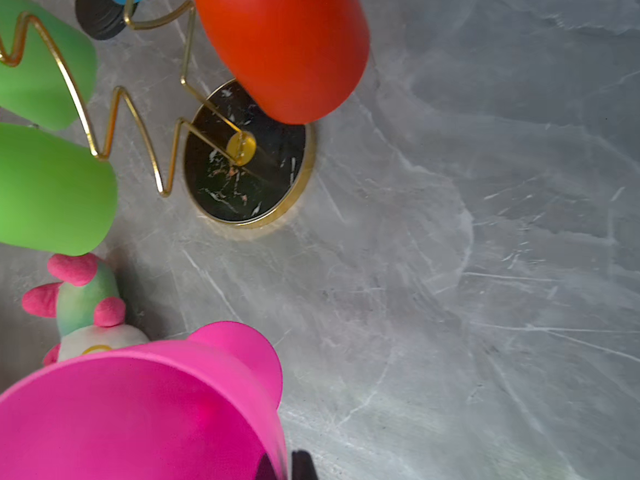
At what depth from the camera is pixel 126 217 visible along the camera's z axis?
45.7 centimetres

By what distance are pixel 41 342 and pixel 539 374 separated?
0.587 meters

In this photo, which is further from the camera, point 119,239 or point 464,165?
point 119,239

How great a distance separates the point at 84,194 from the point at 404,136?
0.908ft

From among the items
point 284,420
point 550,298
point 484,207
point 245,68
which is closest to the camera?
point 245,68

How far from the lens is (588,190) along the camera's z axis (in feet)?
1.016

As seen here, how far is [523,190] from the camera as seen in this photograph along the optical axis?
12.74 inches

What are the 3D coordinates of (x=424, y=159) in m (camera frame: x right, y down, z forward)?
(0.094, -0.068, 0.352)

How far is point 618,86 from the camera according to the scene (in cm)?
31.5

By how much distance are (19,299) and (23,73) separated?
1.262 feet

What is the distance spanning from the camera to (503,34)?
13.71 inches

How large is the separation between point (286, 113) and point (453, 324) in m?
0.217

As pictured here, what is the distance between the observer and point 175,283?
0.419 meters

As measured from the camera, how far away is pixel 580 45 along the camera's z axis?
32.8cm

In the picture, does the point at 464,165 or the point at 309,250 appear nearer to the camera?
the point at 464,165

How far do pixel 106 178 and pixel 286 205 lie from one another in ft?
0.546

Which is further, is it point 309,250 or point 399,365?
point 309,250

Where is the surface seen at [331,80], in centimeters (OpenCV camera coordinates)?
(0.5, -8.3, 21.1)

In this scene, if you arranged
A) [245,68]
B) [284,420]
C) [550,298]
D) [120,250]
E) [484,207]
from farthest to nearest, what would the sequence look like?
[120,250] → [284,420] → [484,207] → [550,298] → [245,68]

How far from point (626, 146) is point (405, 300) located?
199 mm

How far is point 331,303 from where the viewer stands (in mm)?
358

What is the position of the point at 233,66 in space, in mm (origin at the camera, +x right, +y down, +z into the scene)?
(-46, -84, 194)

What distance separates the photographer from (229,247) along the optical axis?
0.402 m
